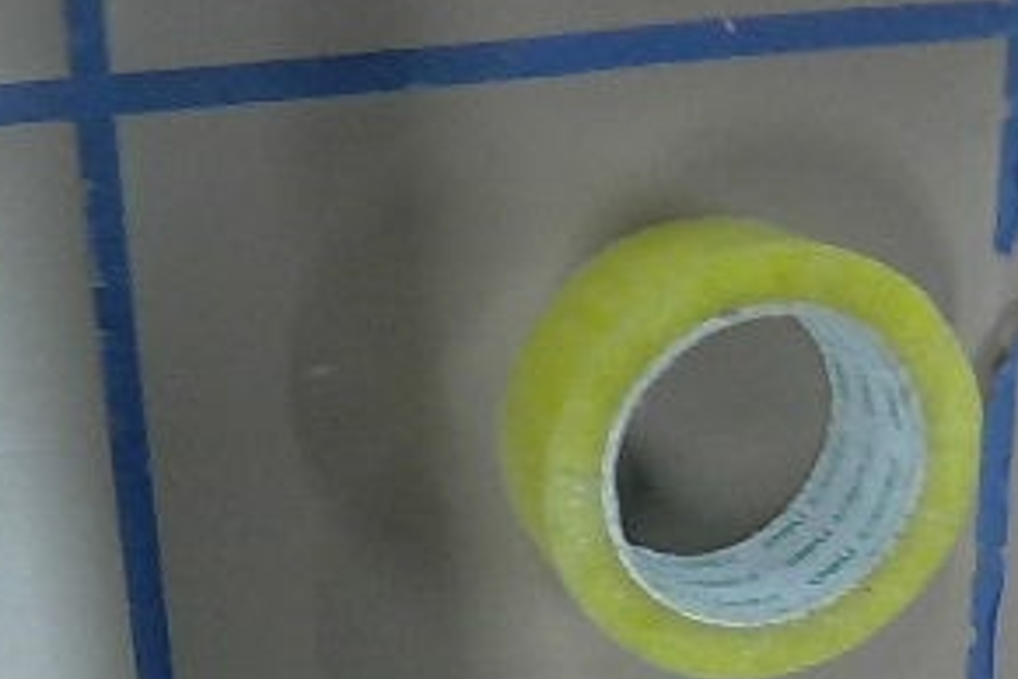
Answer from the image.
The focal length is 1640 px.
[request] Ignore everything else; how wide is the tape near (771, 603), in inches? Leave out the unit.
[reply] 4.3
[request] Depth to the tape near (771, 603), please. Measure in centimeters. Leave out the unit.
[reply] 41.5
